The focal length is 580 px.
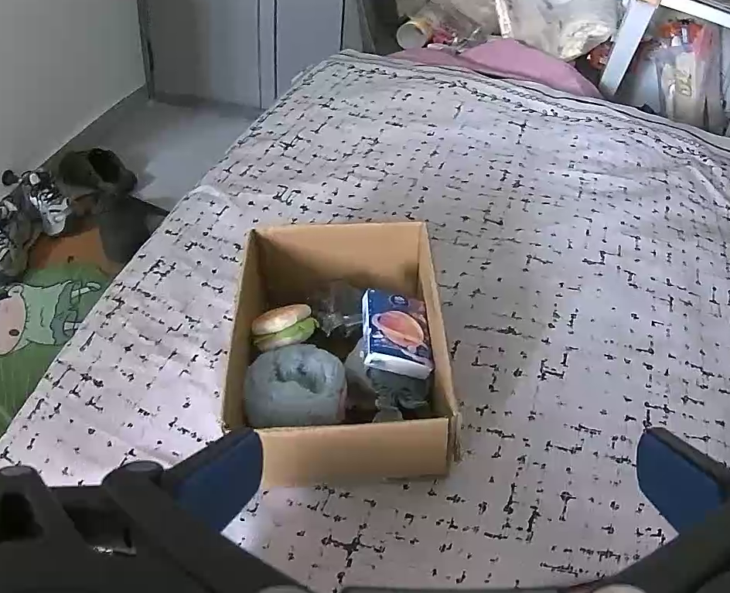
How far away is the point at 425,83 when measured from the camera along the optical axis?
0.864m

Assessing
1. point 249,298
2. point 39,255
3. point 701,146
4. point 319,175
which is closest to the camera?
point 249,298

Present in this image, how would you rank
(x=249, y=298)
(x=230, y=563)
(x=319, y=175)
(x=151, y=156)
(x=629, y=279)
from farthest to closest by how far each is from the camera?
(x=151, y=156), (x=319, y=175), (x=629, y=279), (x=249, y=298), (x=230, y=563)

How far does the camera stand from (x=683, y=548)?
6.4cm

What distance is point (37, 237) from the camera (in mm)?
1290

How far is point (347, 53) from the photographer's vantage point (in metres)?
0.960

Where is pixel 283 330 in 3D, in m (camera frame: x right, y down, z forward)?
(-0.062, 0.025, 0.433)

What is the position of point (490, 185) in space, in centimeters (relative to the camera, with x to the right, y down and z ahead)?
(15.1, -13.5, 68.2)

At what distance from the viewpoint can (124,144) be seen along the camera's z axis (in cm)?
161.0

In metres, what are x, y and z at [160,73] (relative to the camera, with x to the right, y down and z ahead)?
(-0.704, -0.731, 1.741)

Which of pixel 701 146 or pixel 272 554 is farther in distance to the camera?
pixel 701 146

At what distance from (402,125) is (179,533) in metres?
0.760

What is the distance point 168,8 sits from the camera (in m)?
1.572

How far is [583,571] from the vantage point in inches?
13.73

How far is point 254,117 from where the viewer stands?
170.2cm

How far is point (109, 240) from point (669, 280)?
116.6 centimetres

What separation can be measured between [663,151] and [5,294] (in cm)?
136.5

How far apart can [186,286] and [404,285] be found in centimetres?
21.6

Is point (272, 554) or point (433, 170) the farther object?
point (433, 170)

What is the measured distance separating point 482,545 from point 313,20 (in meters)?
1.447

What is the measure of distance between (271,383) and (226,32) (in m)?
1.480

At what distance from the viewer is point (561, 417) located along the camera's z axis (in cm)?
44.7

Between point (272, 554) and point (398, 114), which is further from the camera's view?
point (398, 114)
